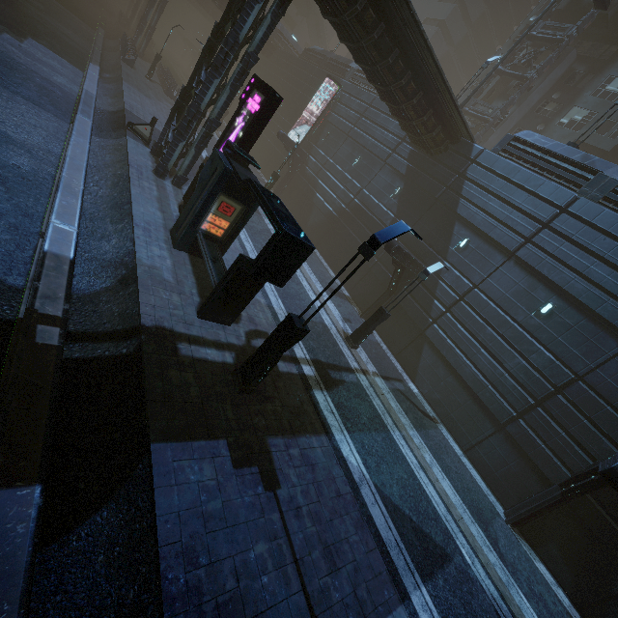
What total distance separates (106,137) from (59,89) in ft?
16.2

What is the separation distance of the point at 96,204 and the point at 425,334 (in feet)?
54.7

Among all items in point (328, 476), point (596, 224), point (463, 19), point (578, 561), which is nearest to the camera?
point (328, 476)

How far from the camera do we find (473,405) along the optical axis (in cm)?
1534

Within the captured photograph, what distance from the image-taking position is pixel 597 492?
1166 centimetres

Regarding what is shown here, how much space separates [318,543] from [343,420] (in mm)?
4106

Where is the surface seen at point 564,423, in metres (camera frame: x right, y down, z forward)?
(10.55, 4.73, 12.77)

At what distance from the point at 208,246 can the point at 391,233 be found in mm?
6923

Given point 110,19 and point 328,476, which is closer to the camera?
point 328,476

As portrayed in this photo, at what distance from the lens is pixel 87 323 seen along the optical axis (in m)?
7.52

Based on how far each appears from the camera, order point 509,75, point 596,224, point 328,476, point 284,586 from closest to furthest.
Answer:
point 284,586 → point 328,476 → point 596,224 → point 509,75

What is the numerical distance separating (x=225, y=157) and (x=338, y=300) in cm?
1113

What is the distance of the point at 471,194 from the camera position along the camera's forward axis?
17.9 m

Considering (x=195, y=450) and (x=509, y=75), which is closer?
(x=195, y=450)

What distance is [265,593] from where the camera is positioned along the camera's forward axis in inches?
199

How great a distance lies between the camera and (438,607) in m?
7.22

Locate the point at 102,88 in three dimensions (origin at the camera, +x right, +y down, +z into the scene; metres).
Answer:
(-14.66, -15.69, 21.97)

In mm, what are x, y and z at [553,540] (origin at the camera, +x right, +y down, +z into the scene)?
(9717, 9180, 12266)

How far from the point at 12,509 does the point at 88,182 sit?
12162 mm

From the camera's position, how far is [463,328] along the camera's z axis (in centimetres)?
1644

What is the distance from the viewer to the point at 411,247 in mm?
19672

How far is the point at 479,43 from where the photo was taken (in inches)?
1820

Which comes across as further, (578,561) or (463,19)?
(463,19)
